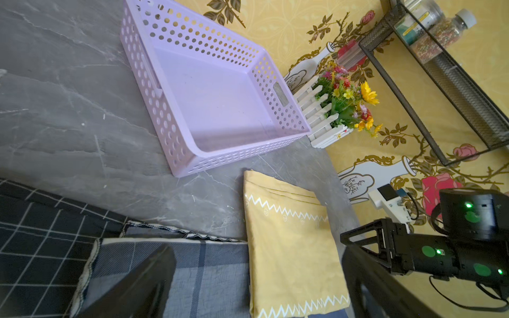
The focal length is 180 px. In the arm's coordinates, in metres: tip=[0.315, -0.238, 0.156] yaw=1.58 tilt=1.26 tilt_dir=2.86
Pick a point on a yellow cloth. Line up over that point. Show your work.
Yellow cloth: pixel (297, 277)
Where the gripper would land: (159, 280)
Error right in the image ≈ 0.208 m
Error up in the image ≈ 0.014 m
Image right, in the arm's axes = (cos(yaw), sin(yaw)) = (cos(1.58), sin(1.58)) = (-0.009, 1.000)
Image up, in the arm's axes = (-sin(yaw), cos(yaw)) = (-1.000, -0.009)
Move = error right * image right + error up * image up = 0.208 * (-0.009, 1.000) + 0.014 * (-1.000, -0.009) = (-0.016, 0.208) m
Target = tip + move = (0.315, -0.238) + (-0.016, 0.208) = (0.299, -0.030) m
Length of the move = sqrt((-0.016)^2 + 0.208^2) = 0.209 m
Already lined up (within 0.02 m)? 0.209 >= 0.02, so no
